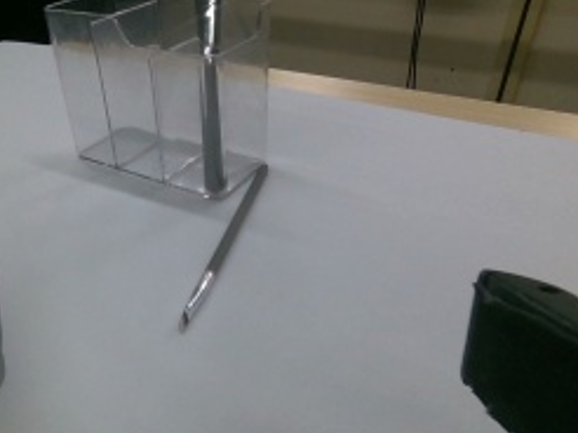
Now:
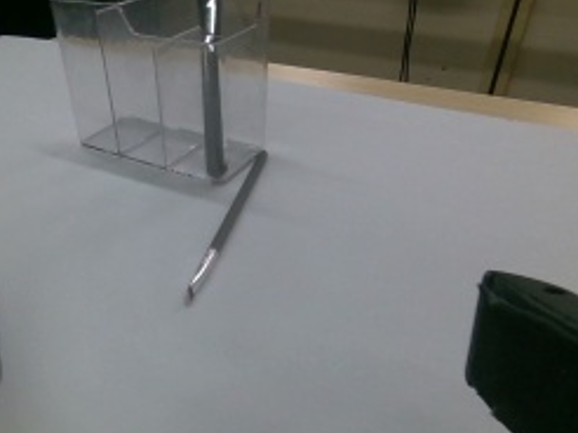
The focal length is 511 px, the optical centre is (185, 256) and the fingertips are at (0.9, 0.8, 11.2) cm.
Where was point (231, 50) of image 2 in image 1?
[230, 61]
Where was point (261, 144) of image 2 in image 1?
[262, 158]
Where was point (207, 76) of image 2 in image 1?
[205, 88]
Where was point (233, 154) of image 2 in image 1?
[233, 167]
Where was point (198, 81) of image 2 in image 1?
[196, 93]
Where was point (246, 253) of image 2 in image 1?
[246, 266]
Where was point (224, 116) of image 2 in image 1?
[223, 129]
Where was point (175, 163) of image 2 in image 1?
[173, 177]
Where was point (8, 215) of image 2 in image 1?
[2, 230]
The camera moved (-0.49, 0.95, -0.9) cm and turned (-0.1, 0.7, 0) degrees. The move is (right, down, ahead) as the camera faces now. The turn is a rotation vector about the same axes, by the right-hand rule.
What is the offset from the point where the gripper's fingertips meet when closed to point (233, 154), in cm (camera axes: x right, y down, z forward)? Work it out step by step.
Match in image 1: (233, 167)
Lens distortion: small, but there's too little parallax to triangulate reliably
Estimated depth: about 30.9 cm
Right of the camera = (x - centre x) * depth / focal length = (233 - 185) * 30.9 / 511 = 2.9 cm
Down from the camera = (y - centre y) * depth / focal length = (154 - 256) * 30.9 / 511 = -6.2 cm
Offset = (right, down, depth) - fingertips = (2.9, -6.2, 30.9) - (0.9, 0.8, 11.2) = (2.0, -7.0, 19.7) cm
Between the fingers? no
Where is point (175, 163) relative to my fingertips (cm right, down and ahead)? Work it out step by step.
Match in image 1: (173, 177)
Lens distortion: small
Corrected for the turn = (173, 177) rotated by (0.1, -0.7, 0) degrees = (167, 176)
Parallax in y = 176 - 163 = 13 px
Pixels from centre = 176 - 256 = -80 px
Depth = (focal length * move down - pixels from centre * move ahead) / parallax = (511 * 0.95 - (-80) * (-0.9)) / 13 = (485.45 - 72) / 13 = 413.45 / 13 = 31.8 cm
Right of the camera = (x - centre x) * depth / focal length = (175 - 185) * 31.8 / 511 = -0.6 cm
Down from the camera = (y - centre y) * depth / focal length = (163 - 256) * 31.8 / 511 = -5.8 cm
Offset = (right, down, depth) - fingertips = (-0.6, -5.8, 31.8) - (0.9, 0.8, 11.2) = (-1.5, -6.6, 20.6) cm
Between the fingers? no
